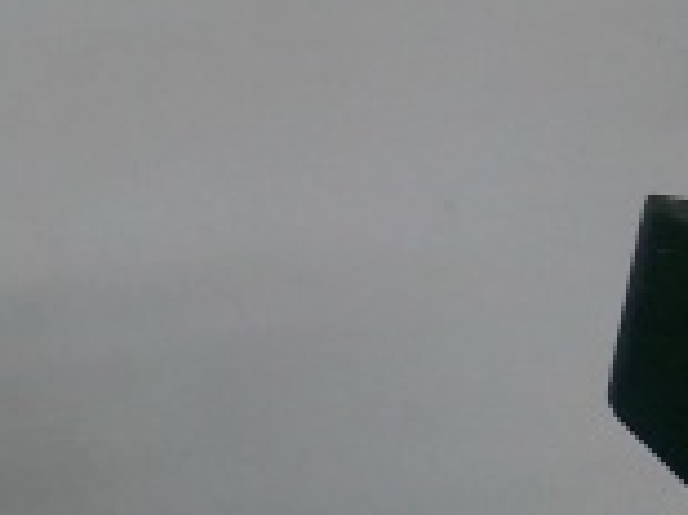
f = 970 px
Prompt: How much farther off is the point at (281,135) than the point at (170,428)?
Response: About 0.050 m.

Prompt: What's the range from the camera to the point at (268,481)?
Response: About 0.181 m.

Prompt: Of the point at (650,135) and the point at (348,477), which has the smaller depth?
Response: The point at (348,477).

Prompt: Guess how far the point at (33,304) is from the lens.
Response: About 0.182 m.

Prompt: I want to know how far the point at (95,206) is from the point at (33,304).
Response: About 0.028 m.

Prompt: camera to the point at (95,206) distance pls
Response: About 0.199 m.

Prompt: How far apart, point to point, are the point at (348,477) and the point at (170,428)?
Response: About 0.035 m.

